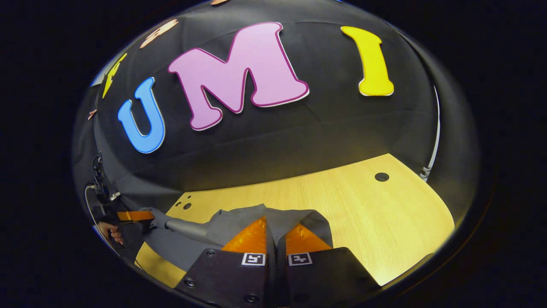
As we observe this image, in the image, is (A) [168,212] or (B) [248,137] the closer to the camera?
(B) [248,137]

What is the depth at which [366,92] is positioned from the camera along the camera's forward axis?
1.015 ft

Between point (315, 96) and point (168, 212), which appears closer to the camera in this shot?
point (315, 96)

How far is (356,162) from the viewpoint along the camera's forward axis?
1.659ft

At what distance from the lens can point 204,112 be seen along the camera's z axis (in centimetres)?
33.7

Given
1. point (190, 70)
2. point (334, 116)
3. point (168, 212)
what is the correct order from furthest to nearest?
point (168, 212)
point (334, 116)
point (190, 70)

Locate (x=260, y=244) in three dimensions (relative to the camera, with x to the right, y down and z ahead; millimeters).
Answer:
(-11, 76, 87)

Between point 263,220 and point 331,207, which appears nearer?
point 263,220

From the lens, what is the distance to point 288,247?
0.270 feet

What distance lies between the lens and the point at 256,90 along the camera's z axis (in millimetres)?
317

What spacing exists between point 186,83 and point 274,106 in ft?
0.895

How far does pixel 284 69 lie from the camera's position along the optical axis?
11.04 inches

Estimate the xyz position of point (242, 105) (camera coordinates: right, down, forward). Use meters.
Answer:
(-0.087, -0.159, 0.341)

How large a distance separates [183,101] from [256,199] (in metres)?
0.450

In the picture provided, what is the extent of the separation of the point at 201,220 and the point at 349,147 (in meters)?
0.641

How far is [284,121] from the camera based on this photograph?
38.2 cm

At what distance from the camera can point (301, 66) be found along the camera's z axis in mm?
276

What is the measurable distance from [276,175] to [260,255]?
0.468 m

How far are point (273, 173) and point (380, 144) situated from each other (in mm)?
467

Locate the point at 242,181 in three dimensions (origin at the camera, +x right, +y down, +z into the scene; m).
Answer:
(-0.135, 0.115, 0.552)

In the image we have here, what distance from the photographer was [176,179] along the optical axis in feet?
1.729

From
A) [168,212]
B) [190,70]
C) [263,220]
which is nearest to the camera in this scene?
[263,220]

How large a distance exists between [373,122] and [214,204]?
2.353 ft
